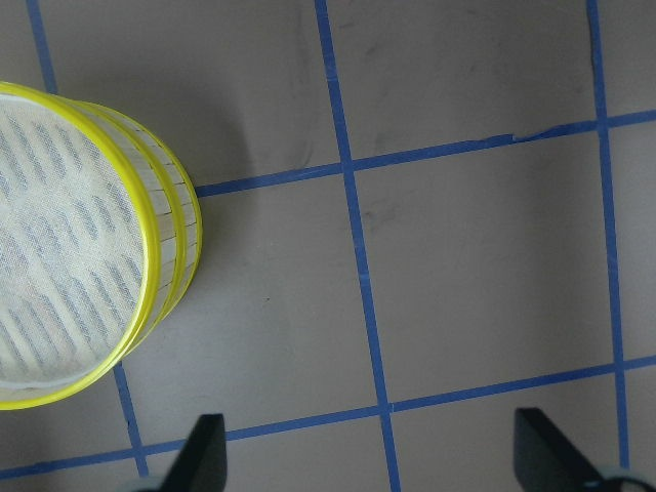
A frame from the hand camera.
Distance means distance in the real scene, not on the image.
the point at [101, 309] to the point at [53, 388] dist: 6.5 cm.
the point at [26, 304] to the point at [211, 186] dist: 17.0 cm.
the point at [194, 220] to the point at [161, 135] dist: 8.5 cm.
